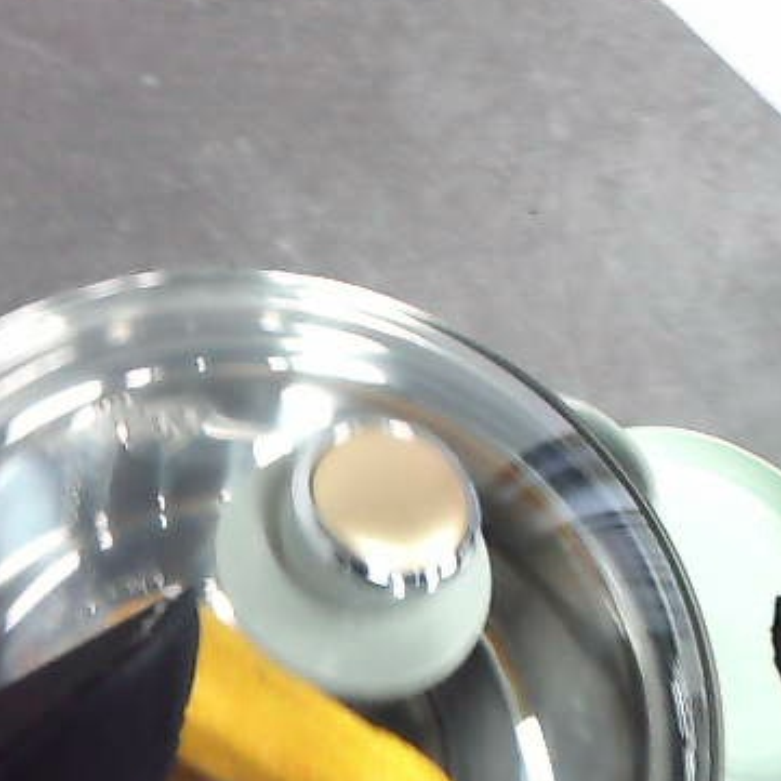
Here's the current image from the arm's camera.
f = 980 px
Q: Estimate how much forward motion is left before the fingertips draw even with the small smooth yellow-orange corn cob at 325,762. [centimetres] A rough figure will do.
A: roughly 10cm
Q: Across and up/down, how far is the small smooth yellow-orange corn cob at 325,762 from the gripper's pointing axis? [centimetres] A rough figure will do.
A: 4cm to the left, 11cm down
